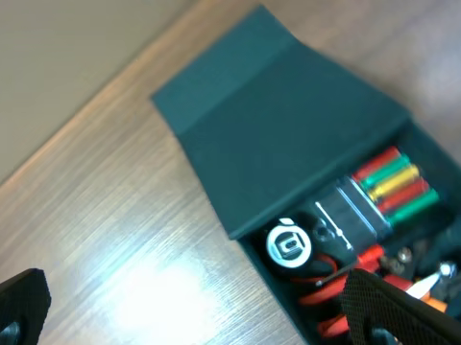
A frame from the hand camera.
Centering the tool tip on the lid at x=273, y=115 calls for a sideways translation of 86 millimeters right.
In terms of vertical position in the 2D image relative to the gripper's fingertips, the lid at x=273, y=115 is further up.
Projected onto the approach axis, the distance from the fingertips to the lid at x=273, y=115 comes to 276 millimeters.
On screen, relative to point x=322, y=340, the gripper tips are higher.
